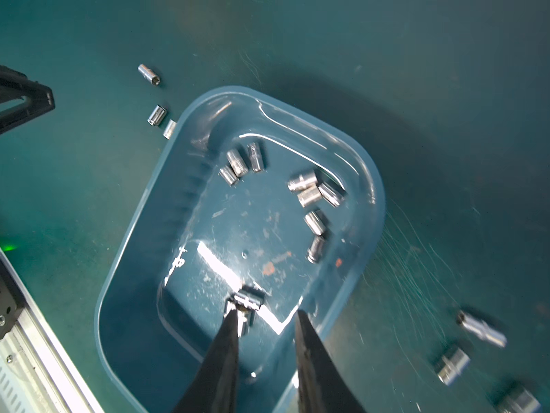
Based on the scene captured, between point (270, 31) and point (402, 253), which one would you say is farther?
point (270, 31)

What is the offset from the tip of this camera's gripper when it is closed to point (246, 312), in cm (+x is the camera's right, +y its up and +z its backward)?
(-2.1, -4.3, -11.8)

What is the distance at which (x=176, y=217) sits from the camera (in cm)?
21.9

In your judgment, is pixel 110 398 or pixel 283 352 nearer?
pixel 283 352

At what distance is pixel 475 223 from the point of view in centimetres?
19.1

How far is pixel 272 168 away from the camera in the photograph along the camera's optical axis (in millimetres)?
222

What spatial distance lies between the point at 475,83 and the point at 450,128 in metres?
0.037

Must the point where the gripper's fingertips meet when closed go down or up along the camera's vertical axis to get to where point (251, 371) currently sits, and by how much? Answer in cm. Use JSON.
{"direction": "down", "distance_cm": 9.5}

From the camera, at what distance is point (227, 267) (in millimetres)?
230

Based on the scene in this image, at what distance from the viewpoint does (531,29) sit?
186 millimetres

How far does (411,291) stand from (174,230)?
218mm

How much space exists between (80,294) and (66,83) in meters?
0.258

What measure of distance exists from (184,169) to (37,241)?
26.8 centimetres

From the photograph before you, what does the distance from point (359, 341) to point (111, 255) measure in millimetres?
277

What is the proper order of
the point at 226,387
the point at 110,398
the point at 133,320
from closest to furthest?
the point at 226,387, the point at 133,320, the point at 110,398

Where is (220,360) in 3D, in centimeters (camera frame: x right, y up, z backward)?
(-1.6, -4.2, -6.9)

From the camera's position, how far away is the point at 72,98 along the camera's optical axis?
0.282 meters

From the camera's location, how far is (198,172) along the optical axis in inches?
8.43

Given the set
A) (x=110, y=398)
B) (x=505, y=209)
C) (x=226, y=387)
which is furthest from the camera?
(x=110, y=398)

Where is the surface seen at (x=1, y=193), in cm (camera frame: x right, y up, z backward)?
(-39.8, 1.8, -30.8)

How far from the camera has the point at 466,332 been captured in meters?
0.191

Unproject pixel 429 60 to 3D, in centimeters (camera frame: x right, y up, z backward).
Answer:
(12.9, 11.4, -20.0)

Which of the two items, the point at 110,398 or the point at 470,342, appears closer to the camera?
the point at 470,342

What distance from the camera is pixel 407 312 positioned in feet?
0.655

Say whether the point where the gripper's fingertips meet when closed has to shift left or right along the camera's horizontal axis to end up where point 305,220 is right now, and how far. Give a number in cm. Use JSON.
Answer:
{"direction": "right", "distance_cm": 3.3}

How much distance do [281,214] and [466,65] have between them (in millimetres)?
188

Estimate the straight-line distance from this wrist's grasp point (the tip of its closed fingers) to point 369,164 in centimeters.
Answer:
10.8
